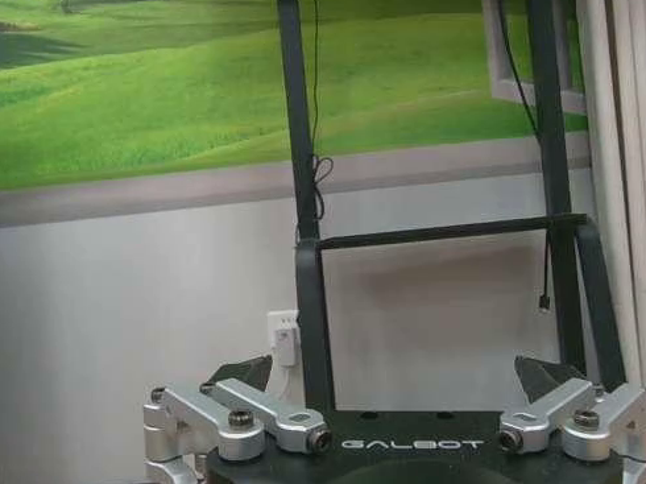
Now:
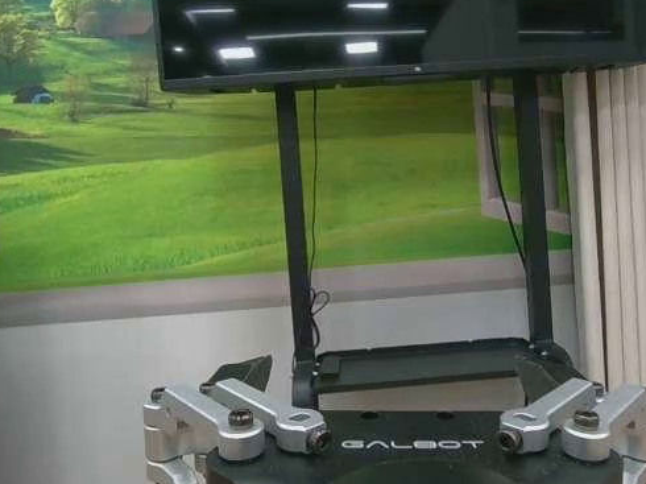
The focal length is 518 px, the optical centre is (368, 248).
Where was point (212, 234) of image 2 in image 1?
[212, 124]
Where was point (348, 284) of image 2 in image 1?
[354, 172]
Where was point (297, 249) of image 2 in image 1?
[299, 121]
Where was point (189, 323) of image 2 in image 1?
[189, 218]
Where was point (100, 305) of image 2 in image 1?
[97, 202]
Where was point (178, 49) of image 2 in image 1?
out of view
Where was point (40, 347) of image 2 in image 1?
[35, 248]
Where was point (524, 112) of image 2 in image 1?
out of view
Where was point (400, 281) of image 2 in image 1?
[408, 168]
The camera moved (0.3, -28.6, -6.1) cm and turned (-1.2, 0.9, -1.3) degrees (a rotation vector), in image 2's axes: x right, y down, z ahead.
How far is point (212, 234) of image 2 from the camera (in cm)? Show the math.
Same point in image 1: (212, 124)
Lens distortion: small
Without the rotation = (212, 124) rotated by (1.2, -0.9, 1.3) degrees = (205, 108)
Parallax in y = 108 - 234 = -126 px
Pixels from centre = 108 - 248 = -140 px
Depth = (focal length * move down - pixels from centre * move ahead) / parallax = (518 * (-28.6) - (-140) * (-6.1)) / (-126) = (-14814.8 - 854) / (-126) = -15668.8 / (-126) = 124.4 cm
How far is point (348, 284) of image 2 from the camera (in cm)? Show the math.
Same point in image 1: (354, 172)
Lens distortion: small
Without the rotation = (354, 172) rotated by (1.2, -0.9, 1.3) degrees = (348, 160)
Parallax in y = 160 - 284 = -124 px
Pixels from centre = 160 - 248 = -88 px
Depth = (focal length * move down - pixels from centre * move ahead) / parallax = (518 * (-28.6) - (-88) * (-6.1)) / (-124) = (-14814.8 - 536.8) / (-124) = -15351.6 / (-124) = 123.8 cm
